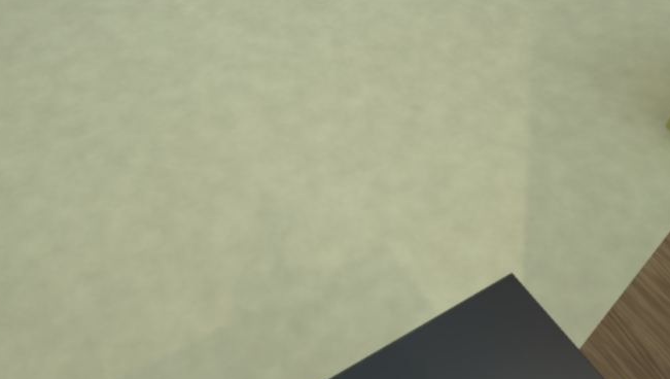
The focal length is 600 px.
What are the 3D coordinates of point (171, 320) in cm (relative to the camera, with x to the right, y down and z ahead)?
(-34.8, 27.9, 129.4)

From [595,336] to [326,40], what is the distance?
51.98 inches

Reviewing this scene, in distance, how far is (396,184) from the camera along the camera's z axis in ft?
4.996

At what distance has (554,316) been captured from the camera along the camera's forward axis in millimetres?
1296

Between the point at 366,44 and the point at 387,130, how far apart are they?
37.3 centimetres

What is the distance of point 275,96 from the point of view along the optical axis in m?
1.723

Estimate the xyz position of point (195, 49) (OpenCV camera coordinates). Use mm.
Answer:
(-431, -431, 1850)

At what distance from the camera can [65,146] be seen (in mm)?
1601

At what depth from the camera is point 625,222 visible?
1.449 m

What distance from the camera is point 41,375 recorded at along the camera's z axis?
48.13 inches

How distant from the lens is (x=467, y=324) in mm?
368

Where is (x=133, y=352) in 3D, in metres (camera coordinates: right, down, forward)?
(-0.414, 0.334, 1.250)

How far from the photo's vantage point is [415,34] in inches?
74.94

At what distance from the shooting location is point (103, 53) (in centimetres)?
183.9
